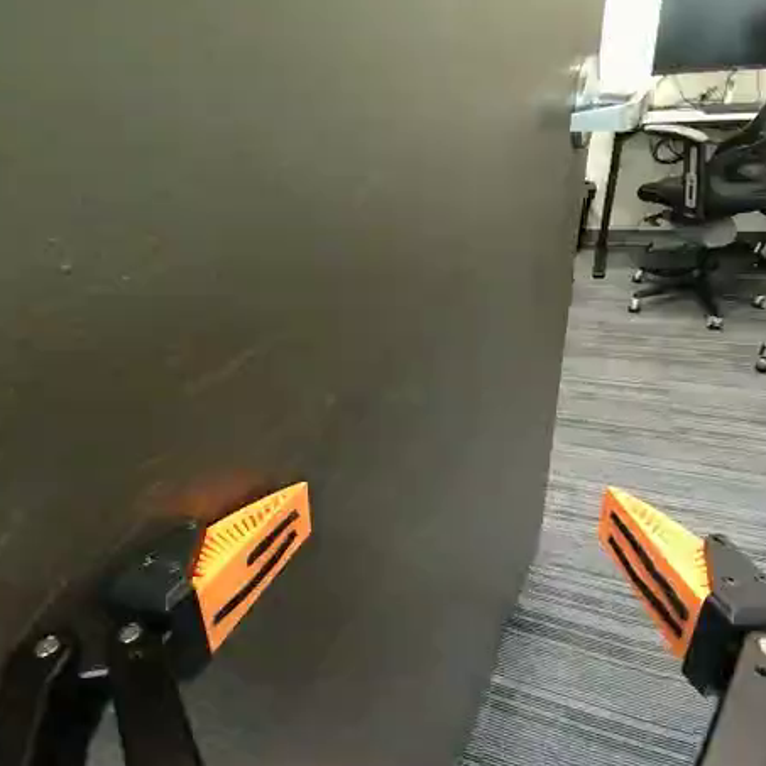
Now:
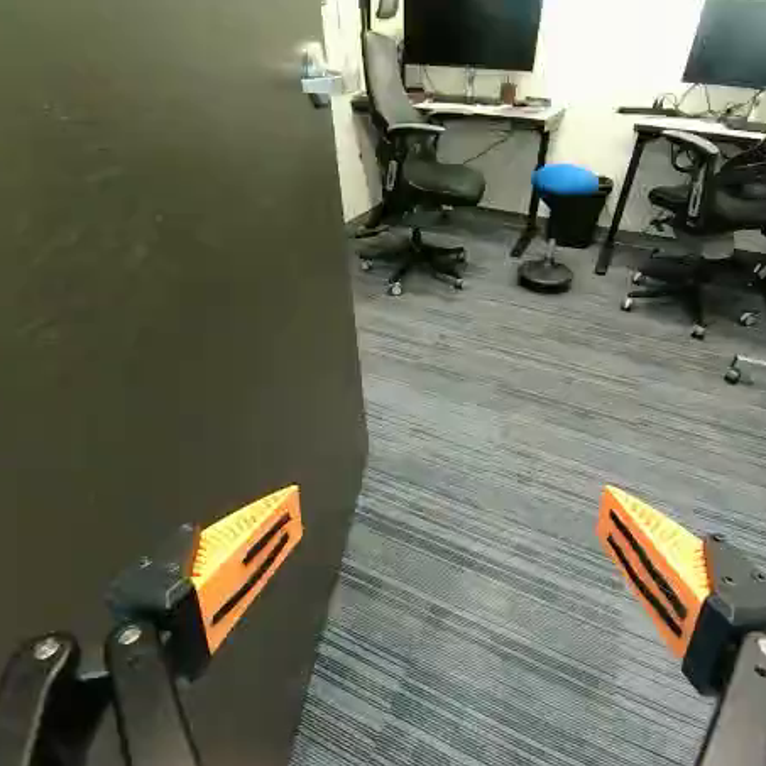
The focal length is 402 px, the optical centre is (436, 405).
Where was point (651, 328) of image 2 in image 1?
[665, 327]
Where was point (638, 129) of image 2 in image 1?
[617, 128]
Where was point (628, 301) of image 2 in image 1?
[635, 302]
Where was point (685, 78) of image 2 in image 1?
[655, 71]
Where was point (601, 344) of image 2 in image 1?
[616, 351]
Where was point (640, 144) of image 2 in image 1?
[617, 143]
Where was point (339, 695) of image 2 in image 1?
out of view
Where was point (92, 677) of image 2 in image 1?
on the gripper
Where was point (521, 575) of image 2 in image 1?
[586, 630]
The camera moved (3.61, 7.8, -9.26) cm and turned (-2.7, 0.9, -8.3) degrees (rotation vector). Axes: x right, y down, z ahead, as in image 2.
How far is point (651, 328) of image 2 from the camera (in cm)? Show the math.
Same point in image 1: (665, 327)
Lens distortion: small
With the camera's turn undone = (665, 327) rotated by (2.7, -0.9, 8.3) degrees = (669, 342)
Disparity in x = 669 - 651 = 18 px
Pixels from centre = 669 - 436 = 233 px
Depth = (focal length × move right - pixels from centre × move ahead) / disparity = (402 × 3.61 - 233 × (-9.26)) / 18 = (1451.22 - (-2157.58)) / 18 = 3608.8 / 18 = 200.5 cm
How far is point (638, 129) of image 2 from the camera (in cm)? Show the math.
Same point in image 1: (617, 128)
Lens distortion: small
With the camera's turn undone = (617, 128) rotated by (2.7, -0.9, 8.3) degrees = (656, 131)
Disparity in x = 656 - 638 = 18 px
Pixels from centre = 656 - 436 = 220 px
Depth = (focal length × move right - pixels from centre × move ahead) / disparity = (402 × 3.61 - 220 × (-9.26)) / 18 = (1451.22 - (-2037.2)) / 18 = 3488.42 / 18 = 193.8 cm
